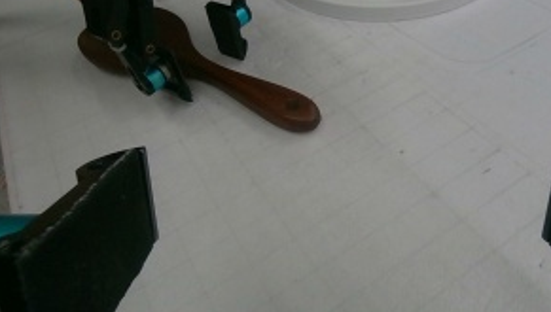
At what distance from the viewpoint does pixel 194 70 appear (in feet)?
0.928

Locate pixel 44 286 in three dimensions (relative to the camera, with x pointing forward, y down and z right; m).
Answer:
(0.065, 0.020, -0.035)

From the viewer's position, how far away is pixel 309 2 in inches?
12.70

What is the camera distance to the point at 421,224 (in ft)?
0.633

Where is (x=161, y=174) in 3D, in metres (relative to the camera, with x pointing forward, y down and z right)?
(0.240, 0.011, -0.064)

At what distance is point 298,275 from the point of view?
18.8 cm

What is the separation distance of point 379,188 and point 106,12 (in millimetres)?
175

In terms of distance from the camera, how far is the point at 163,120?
0.884ft

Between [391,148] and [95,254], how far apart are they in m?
0.177

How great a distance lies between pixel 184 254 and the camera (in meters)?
0.204

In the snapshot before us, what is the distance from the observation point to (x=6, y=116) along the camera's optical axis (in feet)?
0.979

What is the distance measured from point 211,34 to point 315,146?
147 mm

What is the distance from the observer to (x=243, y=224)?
210 mm

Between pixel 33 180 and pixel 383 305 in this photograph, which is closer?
pixel 383 305

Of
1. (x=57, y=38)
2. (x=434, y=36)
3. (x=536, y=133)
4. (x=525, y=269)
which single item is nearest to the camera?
(x=525, y=269)

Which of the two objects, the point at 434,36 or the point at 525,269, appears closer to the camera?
the point at 525,269

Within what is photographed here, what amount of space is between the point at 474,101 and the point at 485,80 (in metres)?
0.022

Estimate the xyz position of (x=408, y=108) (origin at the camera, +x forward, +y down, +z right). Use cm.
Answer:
(24.2, -2.9, 8.0)

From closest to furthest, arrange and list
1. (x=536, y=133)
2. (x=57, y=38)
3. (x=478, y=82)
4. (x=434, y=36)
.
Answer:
(x=536, y=133) < (x=478, y=82) < (x=434, y=36) < (x=57, y=38)

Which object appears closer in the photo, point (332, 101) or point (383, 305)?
point (383, 305)

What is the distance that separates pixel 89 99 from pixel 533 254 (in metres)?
0.284

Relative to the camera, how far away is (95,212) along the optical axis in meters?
0.078

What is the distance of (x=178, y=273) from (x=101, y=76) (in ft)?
0.591
